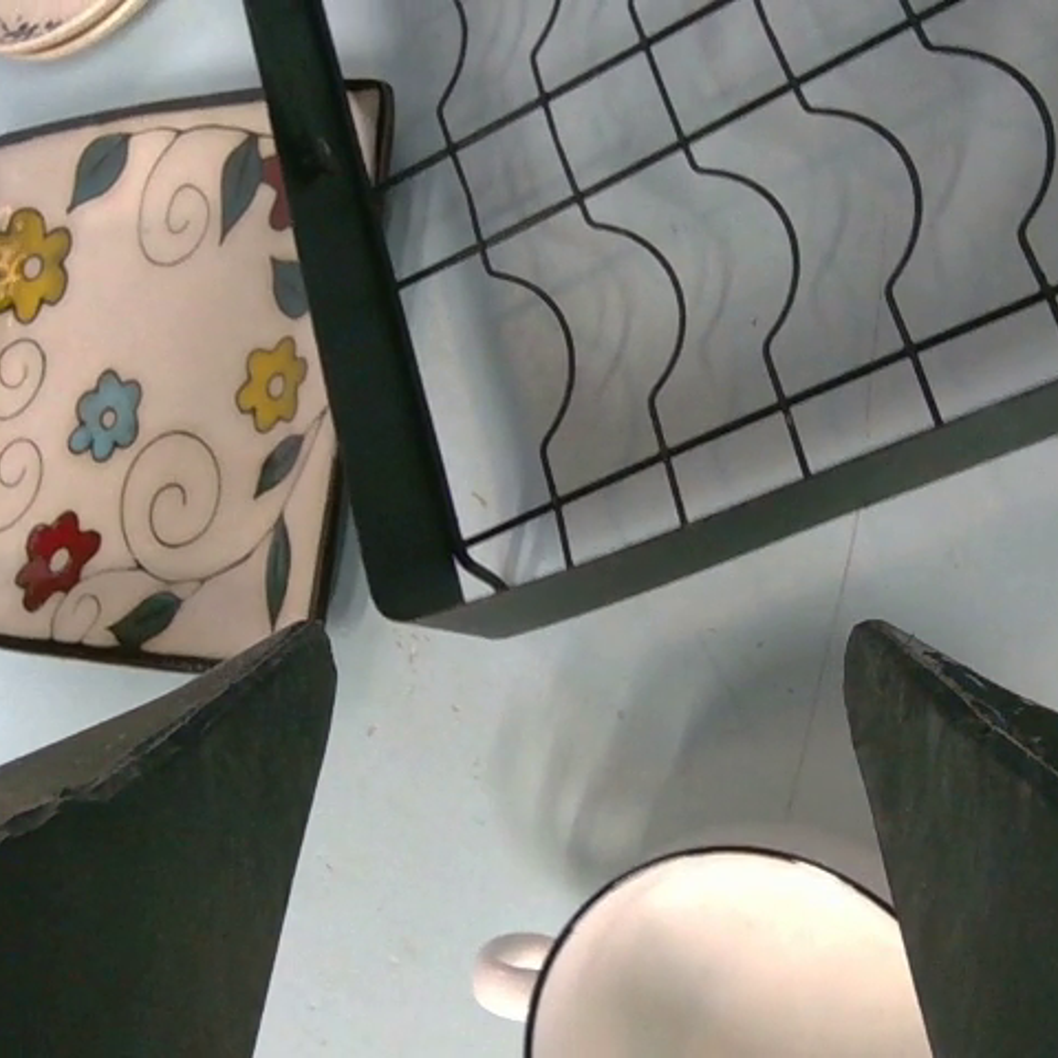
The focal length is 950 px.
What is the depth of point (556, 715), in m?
0.292
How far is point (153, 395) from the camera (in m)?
0.360
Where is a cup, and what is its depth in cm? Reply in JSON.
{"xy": [726, 957], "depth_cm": 25.4}
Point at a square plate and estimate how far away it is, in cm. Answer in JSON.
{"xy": [122, 457], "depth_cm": 36.0}
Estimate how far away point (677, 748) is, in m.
0.277
